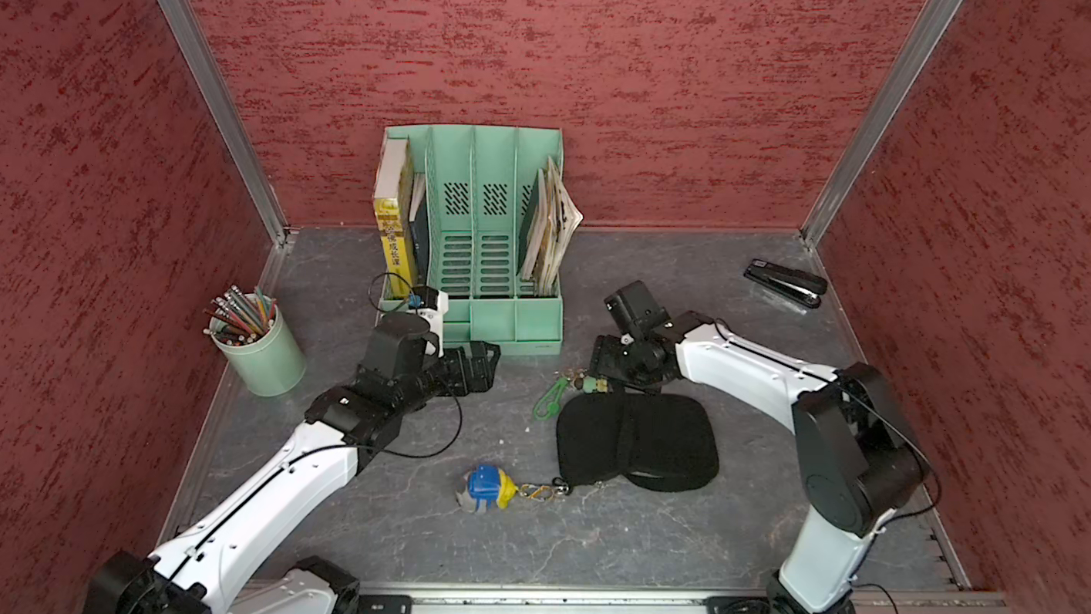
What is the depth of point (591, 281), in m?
1.141
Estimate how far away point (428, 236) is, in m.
1.053
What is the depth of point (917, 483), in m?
0.503
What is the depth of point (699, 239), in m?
1.225
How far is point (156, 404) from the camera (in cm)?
86.2
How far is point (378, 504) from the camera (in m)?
0.860
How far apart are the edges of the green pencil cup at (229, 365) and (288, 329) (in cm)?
11.9
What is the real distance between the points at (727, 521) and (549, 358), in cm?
38.7
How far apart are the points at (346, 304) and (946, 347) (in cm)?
104.6
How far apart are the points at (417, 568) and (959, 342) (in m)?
0.884
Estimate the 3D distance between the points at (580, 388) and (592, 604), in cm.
32.9
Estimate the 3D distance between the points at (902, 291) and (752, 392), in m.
0.603
